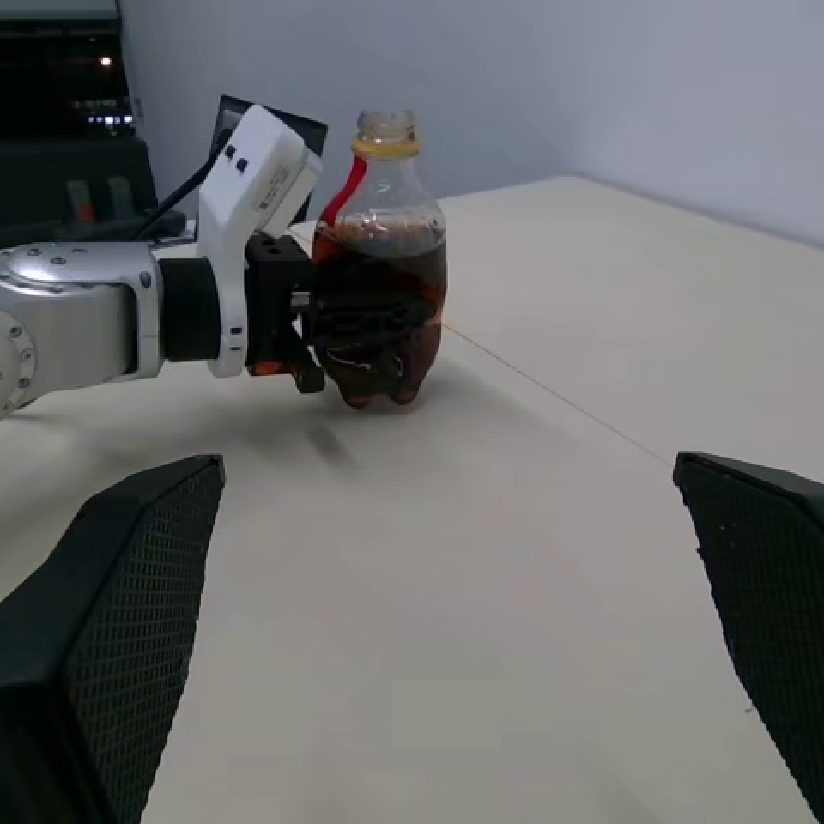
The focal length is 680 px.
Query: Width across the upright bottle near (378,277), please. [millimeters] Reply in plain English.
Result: From the image, the width of the upright bottle near (378,277) is estimated at 70 millimeters.
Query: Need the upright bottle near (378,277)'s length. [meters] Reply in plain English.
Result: The longest visible dimension of the upright bottle near (378,277) is 0.143 meters.
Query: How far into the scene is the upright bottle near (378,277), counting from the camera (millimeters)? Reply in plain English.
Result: The upright bottle near (378,277) is at a depth of 333 millimeters.
